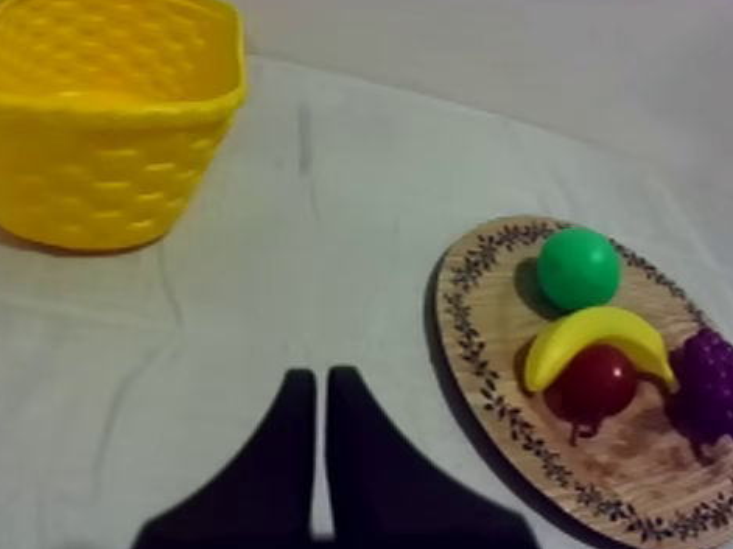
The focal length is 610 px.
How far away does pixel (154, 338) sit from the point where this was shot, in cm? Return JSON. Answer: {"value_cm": 33.4}
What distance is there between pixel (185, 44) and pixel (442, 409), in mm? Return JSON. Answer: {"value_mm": 355}
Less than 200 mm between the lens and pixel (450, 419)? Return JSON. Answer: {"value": false}
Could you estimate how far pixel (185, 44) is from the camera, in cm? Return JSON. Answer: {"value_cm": 46.4}
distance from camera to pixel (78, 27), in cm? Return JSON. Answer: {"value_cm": 43.3}
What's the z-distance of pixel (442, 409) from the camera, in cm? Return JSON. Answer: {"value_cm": 36.3}
